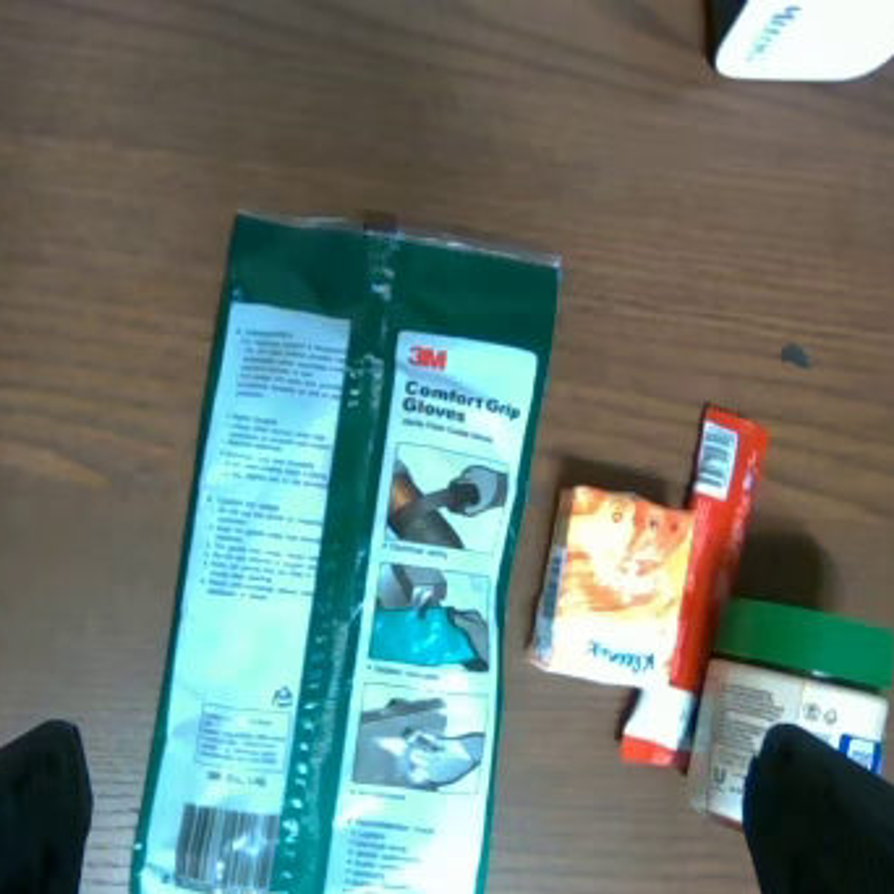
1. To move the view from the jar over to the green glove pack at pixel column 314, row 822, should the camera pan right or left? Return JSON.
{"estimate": "left"}
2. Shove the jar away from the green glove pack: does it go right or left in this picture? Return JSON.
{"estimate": "right"}
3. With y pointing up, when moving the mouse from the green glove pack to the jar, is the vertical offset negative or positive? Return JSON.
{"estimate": "positive"}
